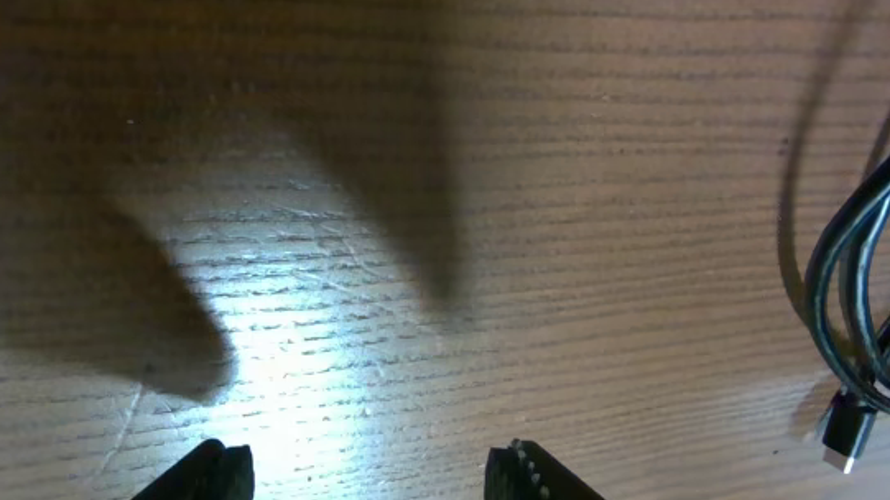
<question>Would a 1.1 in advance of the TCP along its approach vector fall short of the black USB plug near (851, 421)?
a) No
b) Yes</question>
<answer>b</answer>
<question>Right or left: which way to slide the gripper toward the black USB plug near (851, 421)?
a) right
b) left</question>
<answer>a</answer>
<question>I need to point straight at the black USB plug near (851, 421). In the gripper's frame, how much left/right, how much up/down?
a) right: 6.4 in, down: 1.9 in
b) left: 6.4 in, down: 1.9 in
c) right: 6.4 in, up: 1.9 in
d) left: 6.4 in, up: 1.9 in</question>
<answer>a</answer>
